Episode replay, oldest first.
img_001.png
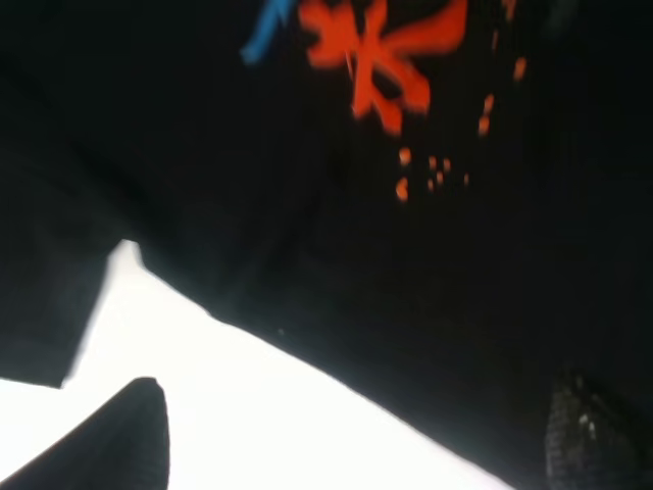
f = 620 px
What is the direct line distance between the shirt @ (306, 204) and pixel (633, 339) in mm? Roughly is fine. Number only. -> 156
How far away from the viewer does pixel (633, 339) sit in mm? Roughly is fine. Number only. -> 276
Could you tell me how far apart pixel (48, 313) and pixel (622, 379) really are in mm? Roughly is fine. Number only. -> 253
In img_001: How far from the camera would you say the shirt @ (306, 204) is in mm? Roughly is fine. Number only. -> 266
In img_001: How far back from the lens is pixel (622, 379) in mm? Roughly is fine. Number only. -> 277
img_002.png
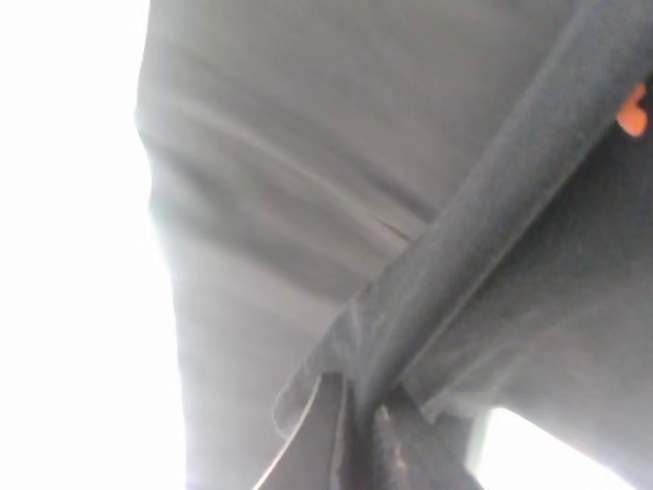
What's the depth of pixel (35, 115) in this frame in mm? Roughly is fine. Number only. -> 288
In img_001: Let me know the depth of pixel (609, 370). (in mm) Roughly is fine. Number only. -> 277
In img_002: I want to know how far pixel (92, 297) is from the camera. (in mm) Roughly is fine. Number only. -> 277
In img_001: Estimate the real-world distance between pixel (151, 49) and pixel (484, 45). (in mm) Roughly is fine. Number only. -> 141
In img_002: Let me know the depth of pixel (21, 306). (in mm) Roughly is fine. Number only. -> 299
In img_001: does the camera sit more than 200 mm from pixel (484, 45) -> Yes
